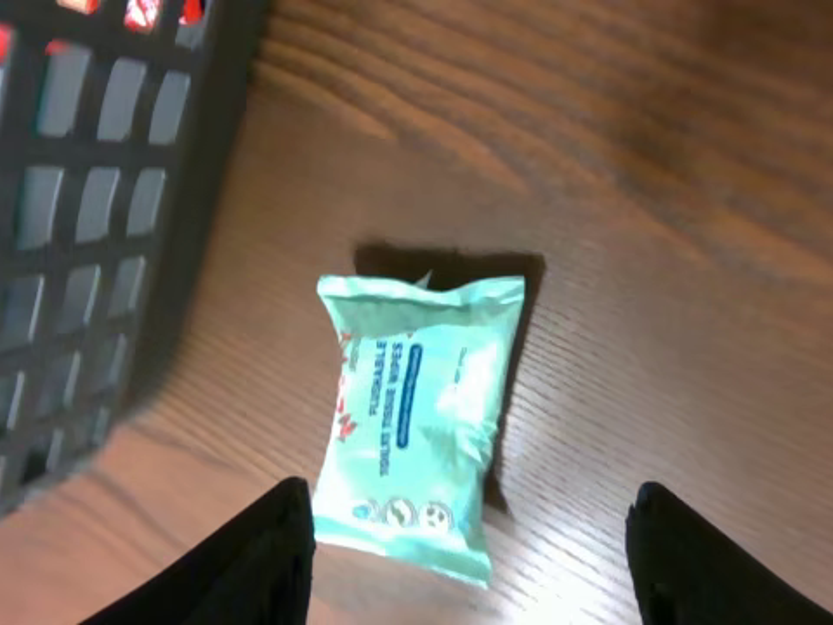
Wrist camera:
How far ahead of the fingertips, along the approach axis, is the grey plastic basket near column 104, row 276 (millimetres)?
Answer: Around 123 mm to go.
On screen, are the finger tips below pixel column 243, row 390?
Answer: Yes.
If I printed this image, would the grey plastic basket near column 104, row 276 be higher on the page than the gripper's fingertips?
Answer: Yes.
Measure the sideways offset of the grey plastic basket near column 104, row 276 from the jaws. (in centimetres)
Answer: It's 14 cm to the left.
